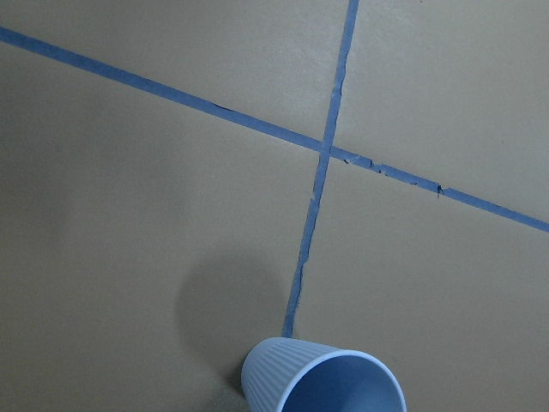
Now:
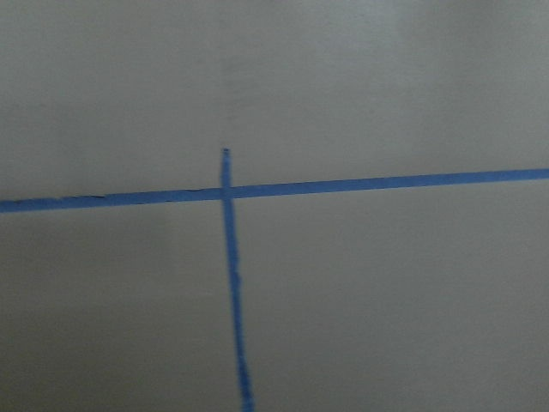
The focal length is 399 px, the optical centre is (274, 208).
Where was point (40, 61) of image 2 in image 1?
out of view
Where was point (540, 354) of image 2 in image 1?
[101, 292]
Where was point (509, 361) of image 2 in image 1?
[53, 287]
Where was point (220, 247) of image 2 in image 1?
out of view
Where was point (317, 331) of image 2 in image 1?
out of view
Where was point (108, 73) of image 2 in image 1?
out of view
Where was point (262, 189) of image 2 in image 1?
out of view
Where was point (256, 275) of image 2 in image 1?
out of view
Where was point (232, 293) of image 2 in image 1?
out of view
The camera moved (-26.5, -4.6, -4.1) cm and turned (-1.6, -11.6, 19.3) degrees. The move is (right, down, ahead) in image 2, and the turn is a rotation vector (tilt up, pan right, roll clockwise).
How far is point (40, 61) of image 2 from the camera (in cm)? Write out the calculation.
Same point in image 1: out of view, so can't triangulate
Depth by eye: about 32.9 cm
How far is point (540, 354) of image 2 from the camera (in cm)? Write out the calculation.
Same point in image 1: (101, 292)
Lens distortion: small
With the camera's turn undone = (101, 292) rotated by (1.6, 11.6, -19.3) degrees = (222, 312)
Disparity in x = 222 - 540 = -318 px
Pixels from centre = 222 - 274 = -52 px
Depth = (focal length * move right - pixels from centre * move ahead) / disparity = (399 * (-26.5) - (-52) * (-4.1)) / (-318) = (-10573.5 - 213.2) / (-318) = -10786.7 / (-318) = 33.9 cm
